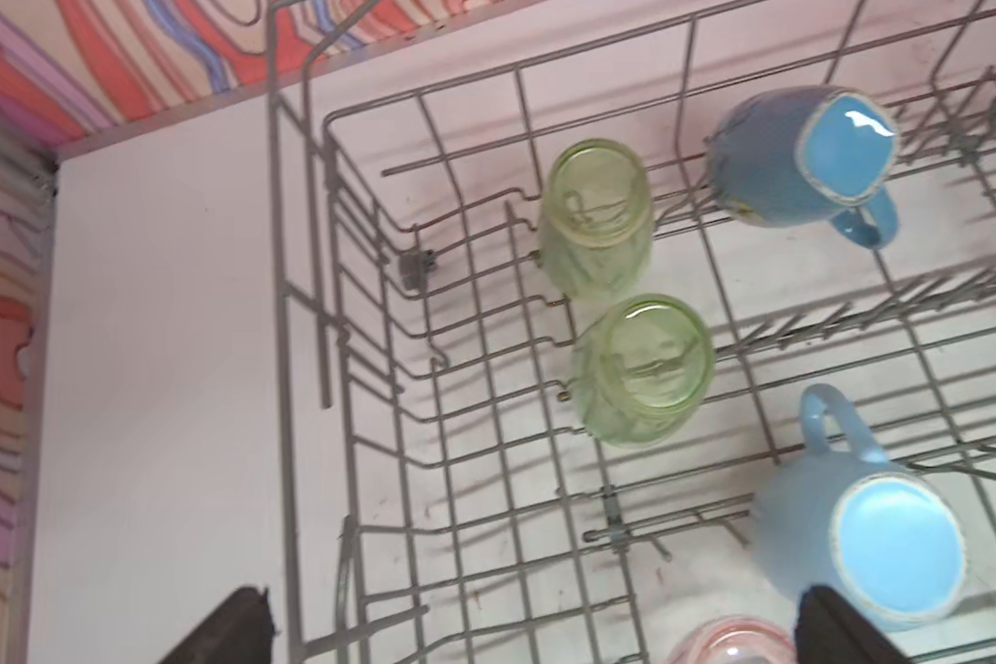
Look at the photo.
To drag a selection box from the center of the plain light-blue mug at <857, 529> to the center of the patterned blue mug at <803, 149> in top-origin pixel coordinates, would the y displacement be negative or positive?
Negative.
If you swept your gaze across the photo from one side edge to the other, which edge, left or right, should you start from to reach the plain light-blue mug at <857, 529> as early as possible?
Right.
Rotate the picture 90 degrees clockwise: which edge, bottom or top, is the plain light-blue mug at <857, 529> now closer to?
Bottom.
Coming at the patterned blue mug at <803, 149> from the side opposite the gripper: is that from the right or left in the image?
Right.
